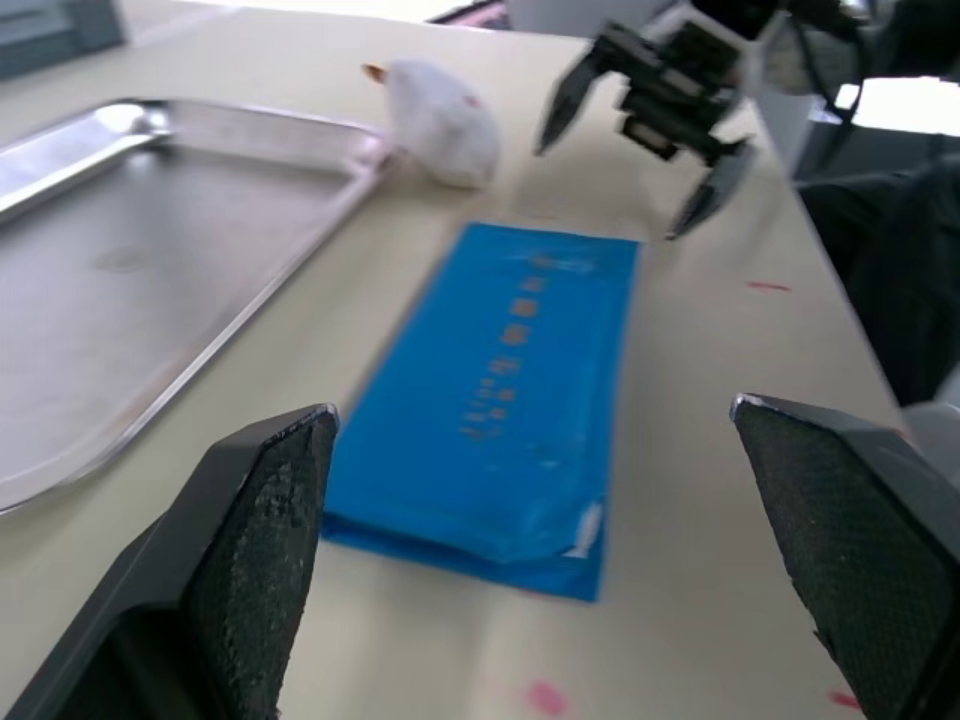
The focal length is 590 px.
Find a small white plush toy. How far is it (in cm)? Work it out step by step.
Position in the image: (444, 126)
Edge pixels: (385, 69), (493, 173)
Span in pixels = sqrt((493 - 385)^2 + (173 - 69)^2) = 150 px
Real span: about 8.0 cm
Depth = focal length * real span / span in pixels = 590 * 8.0 / 150 = 31.5 cm
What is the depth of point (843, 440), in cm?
7.4
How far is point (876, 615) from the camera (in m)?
0.067
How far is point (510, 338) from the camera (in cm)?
21.9
